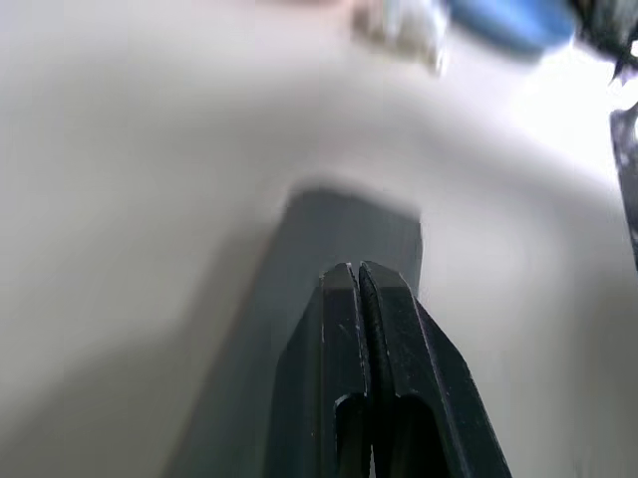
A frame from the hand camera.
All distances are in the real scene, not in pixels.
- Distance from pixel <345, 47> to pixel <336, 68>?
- Just about 3.8 centimeters.
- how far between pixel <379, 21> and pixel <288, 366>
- Just about 33.4 centimeters.
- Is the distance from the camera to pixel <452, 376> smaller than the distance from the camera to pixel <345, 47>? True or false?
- true
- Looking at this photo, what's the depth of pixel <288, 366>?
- 6.3 centimeters.
